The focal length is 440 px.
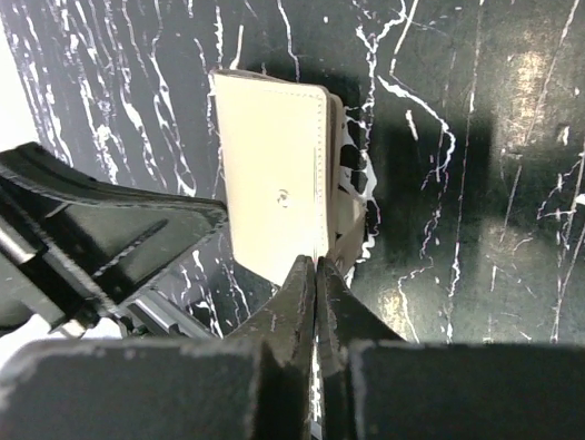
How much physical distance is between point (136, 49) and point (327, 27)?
0.585 ft

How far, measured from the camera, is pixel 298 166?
184 mm

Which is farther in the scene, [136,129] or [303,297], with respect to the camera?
[136,129]

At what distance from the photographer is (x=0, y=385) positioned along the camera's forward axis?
35 millimetres

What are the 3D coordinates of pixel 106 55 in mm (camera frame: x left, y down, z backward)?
(141, -125, -336)

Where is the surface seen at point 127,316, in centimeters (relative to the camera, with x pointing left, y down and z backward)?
(18.7, 11.0, -50.8)

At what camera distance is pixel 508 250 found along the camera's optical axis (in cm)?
14.4

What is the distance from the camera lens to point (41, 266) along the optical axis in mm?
233

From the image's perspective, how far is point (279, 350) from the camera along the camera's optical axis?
7.5 centimetres

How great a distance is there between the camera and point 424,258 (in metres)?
0.173

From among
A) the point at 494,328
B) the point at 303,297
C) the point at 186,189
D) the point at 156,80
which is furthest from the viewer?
the point at 186,189

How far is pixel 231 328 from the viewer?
0.339 meters

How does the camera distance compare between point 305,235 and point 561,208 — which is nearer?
point 561,208

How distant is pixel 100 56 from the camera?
13.61 inches

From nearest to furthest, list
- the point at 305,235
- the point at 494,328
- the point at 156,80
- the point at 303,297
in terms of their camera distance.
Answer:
1. the point at 303,297
2. the point at 494,328
3. the point at 305,235
4. the point at 156,80

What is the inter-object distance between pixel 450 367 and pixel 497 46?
0.396 ft

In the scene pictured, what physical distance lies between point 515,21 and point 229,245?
218mm

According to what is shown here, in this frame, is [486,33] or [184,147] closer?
[486,33]

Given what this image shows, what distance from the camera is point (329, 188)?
0.178 meters

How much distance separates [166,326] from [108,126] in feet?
0.652

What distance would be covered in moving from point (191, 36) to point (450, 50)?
15.8 cm

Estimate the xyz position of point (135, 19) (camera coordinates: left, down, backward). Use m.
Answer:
(0.101, -0.129, -0.284)

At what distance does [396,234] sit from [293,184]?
0.162 feet
